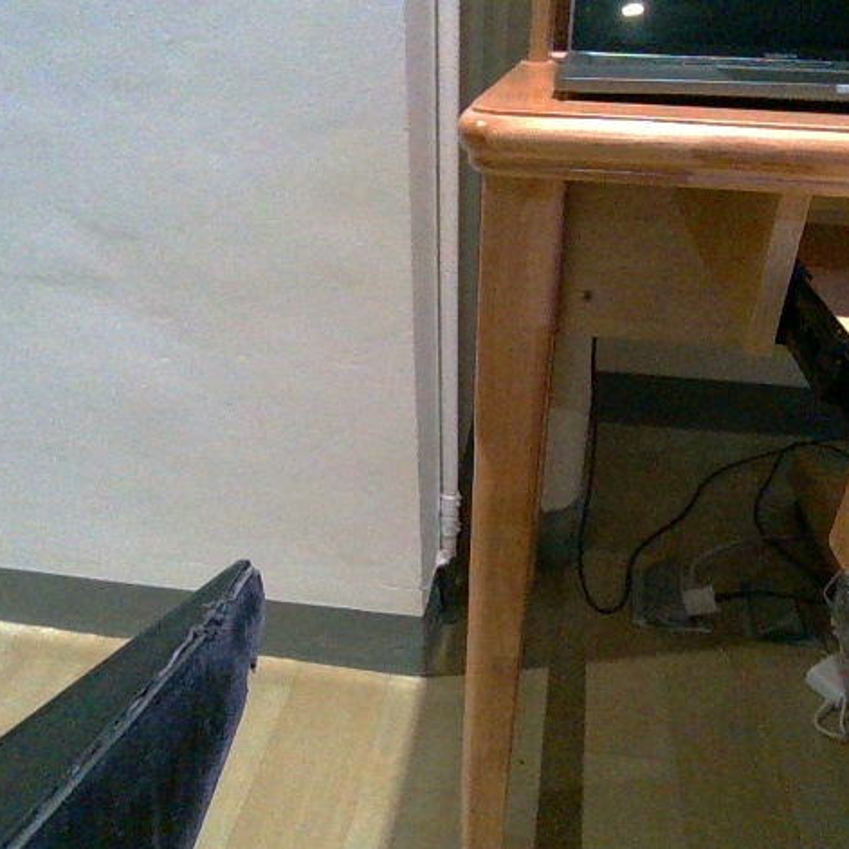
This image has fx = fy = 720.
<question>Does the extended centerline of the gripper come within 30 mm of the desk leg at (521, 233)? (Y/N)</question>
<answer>Y</answer>
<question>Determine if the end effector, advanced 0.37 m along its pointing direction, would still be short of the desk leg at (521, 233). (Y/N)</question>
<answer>N</answer>
